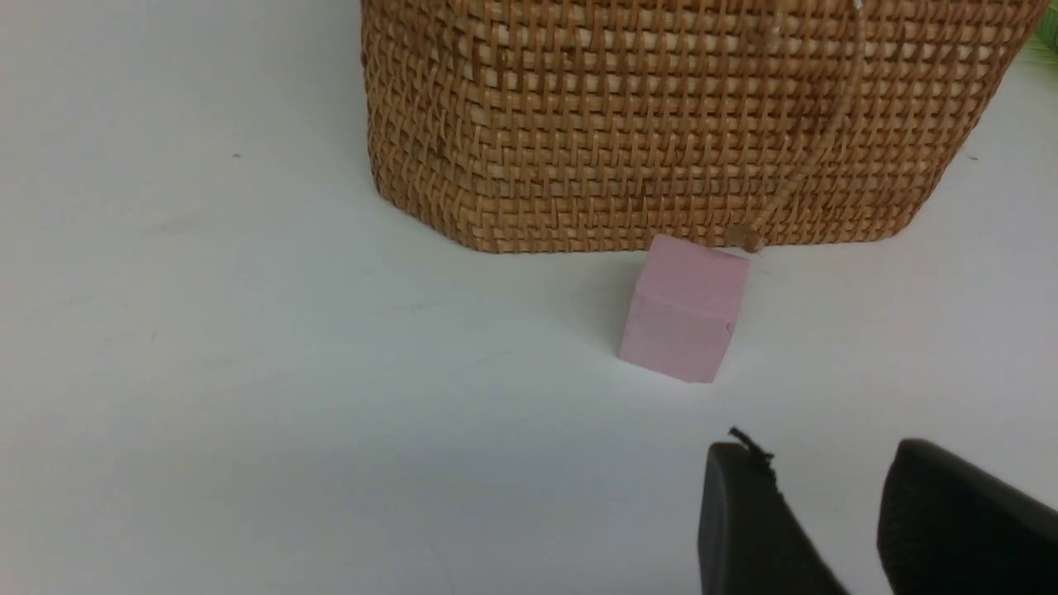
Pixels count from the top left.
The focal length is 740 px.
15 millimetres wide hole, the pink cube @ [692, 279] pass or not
No
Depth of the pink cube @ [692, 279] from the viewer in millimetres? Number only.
252
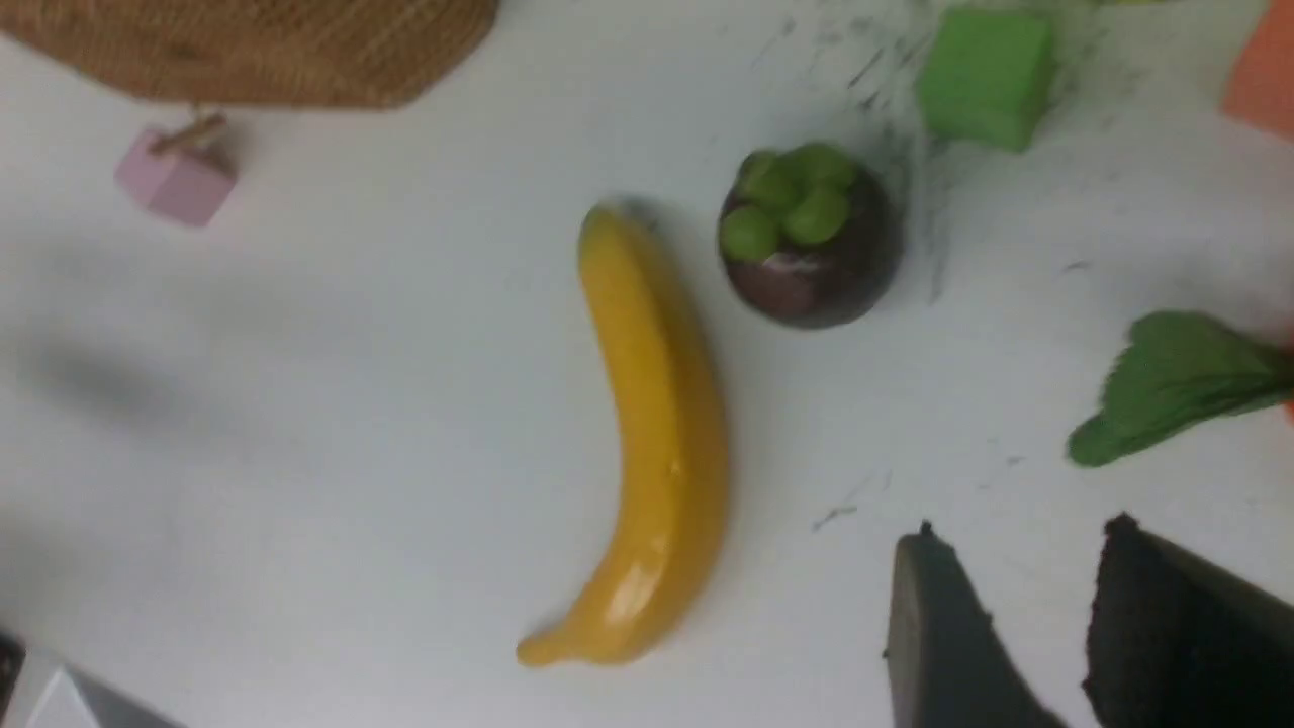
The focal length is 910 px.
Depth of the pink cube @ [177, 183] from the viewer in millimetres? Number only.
461
